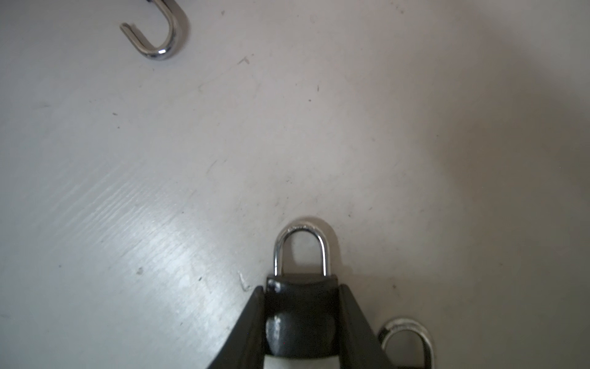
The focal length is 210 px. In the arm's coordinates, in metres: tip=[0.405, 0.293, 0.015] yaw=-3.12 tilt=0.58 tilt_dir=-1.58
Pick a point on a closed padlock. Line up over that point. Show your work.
Closed padlock: pixel (300, 307)
Going straight down, the gripper lands at: (300, 297)
Error right in the image ~ 0.000 m
Error up in the image ~ 0.000 m
Image right, in the arm's axes = (cos(yaw), sin(yaw)) = (cos(-3.12), sin(-3.12)) = (-1.000, -0.022)
Image up, in the arm's axes = (-sin(yaw), cos(yaw)) = (0.022, -1.000)
Move = error right * image right + error up * image up = 0.000 * (-1.000, -0.022) + 0.000 * (0.022, -1.000) = (0.000, 0.000) m
New position = tip + move = (0.405, 0.293) + (0.000, 0.000) = (0.405, 0.293) m
Length of the move = sqrt(0.000**2 + 0.000**2) = 0.000 m
Lined up already (within 0.02 m)? 0.000 < 0.02, so yes
